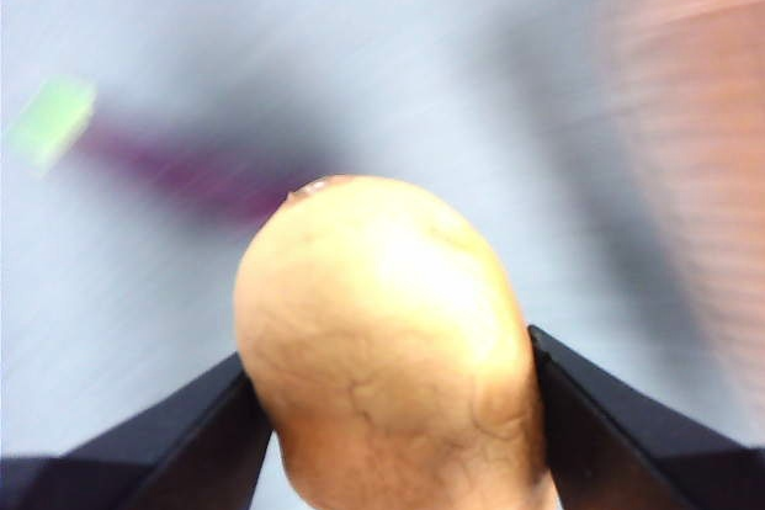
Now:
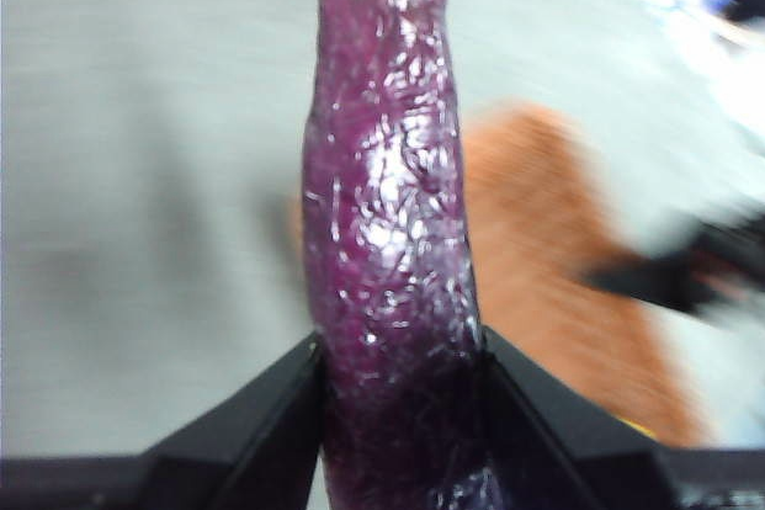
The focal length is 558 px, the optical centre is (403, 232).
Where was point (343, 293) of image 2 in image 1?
moved
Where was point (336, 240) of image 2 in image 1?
moved
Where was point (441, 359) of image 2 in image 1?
moved
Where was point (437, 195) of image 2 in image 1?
moved
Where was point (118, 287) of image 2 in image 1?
[289, 132]
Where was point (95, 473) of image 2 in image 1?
on the gripper
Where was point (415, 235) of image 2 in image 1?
moved
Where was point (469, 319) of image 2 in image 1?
moved
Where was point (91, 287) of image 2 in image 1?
[263, 131]
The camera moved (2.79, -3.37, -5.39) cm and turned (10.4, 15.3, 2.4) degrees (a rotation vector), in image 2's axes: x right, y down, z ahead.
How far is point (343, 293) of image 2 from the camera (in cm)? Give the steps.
Same point in image 1: it moved, so can't triangulate
Estimated depth ≈ 10.8 cm
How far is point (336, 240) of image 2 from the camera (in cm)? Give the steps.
Same point in image 1: it moved, so can't triangulate
Estimated depth ≈ 10.7 cm
